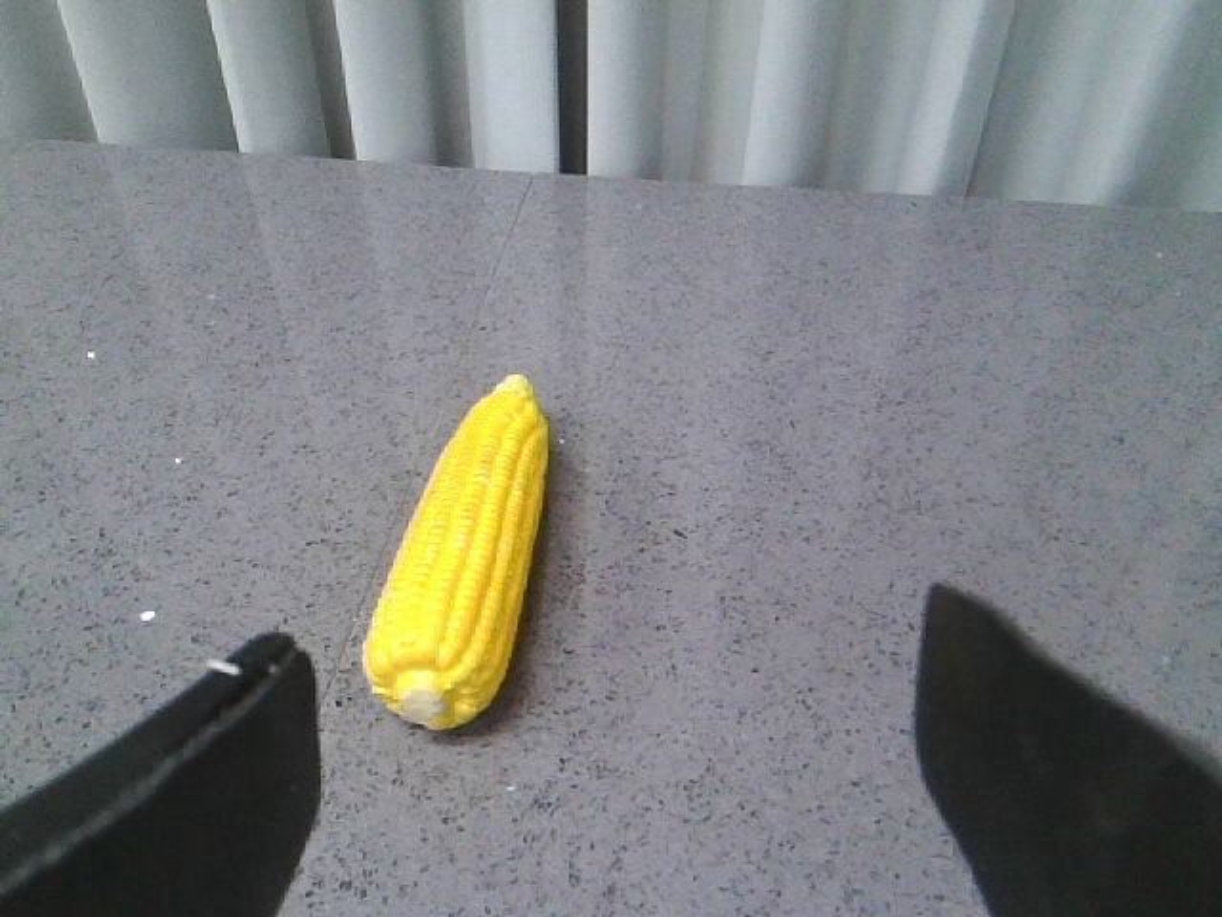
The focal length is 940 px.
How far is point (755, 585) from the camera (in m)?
0.384
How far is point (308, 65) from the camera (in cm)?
68.7
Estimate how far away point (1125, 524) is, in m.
0.416
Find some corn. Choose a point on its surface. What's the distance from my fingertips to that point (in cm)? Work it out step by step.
Where the fingertips would meet: pixel (628, 694), depth ≈ 11.7 cm
Corn: pixel (440, 644), depth ≈ 30.2 cm
Ahead = object depth − fingertip depth = 30.2 − 11.7 = 18.5 cm
Right of the fingertips ≈ -5.6 cm
Down from the fingertips ≈ 3.5 cm
Straight-line distance = √(ahead² + right² + down²) = √(18.5² + (-5.6)² + 3.5²) = 19.6 cm
